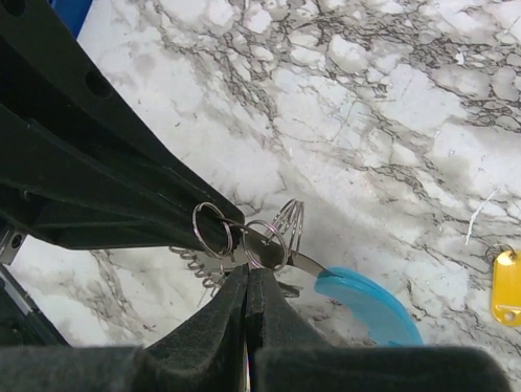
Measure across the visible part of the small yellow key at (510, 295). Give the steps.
True size ≈ 4.8 cm
Opposite edges: (509, 325), (513, 251)
Apparent size = sqrt((513 - 509)^2 + (325 - 251)^2) = 74 px
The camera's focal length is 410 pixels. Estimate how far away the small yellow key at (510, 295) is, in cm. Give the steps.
Depth = focal length * true size / apparent size = 410 * 4.8 / 74 = 26.6 cm
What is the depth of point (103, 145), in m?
0.141
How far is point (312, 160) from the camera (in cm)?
32.9
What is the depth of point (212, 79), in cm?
37.4
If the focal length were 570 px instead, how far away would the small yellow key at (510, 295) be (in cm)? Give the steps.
Depth = focal length * true size / apparent size = 570 * 4.8 / 74 = 37.0 cm
